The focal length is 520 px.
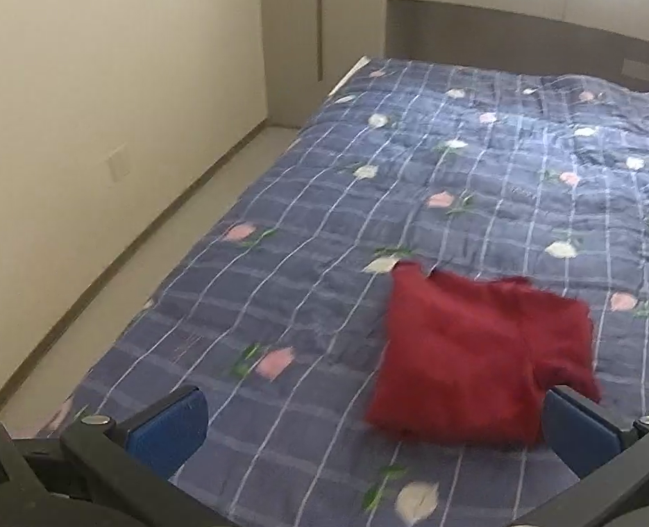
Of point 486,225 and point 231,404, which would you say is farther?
point 486,225

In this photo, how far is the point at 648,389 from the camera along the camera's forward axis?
0.54m

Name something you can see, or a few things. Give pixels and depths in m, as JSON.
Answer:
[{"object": "blue checked floral quilt", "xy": [508, 176], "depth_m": 0.963}, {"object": "small dark red garment", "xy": [473, 360], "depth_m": 0.548}, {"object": "wall", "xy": [22, 65], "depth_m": 1.075}]

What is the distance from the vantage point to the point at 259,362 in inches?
24.60

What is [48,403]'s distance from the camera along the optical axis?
121.9 centimetres

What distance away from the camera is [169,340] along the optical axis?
2.155 feet

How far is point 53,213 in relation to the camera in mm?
1316

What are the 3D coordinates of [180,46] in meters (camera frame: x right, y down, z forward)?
(-0.518, -0.755, 1.665)

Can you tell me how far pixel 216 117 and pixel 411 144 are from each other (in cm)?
117.2

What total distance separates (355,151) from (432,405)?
2.171ft

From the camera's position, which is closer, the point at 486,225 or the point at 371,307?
the point at 371,307

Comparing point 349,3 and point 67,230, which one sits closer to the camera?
point 67,230

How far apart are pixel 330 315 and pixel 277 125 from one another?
6.189 feet

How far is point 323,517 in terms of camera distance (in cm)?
46.0

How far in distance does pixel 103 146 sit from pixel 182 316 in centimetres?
99.4

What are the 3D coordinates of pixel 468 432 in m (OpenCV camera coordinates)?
(0.144, 0.173, 0.496)

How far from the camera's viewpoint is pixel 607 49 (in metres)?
2.02

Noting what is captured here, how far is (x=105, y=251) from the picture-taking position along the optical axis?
1562 millimetres
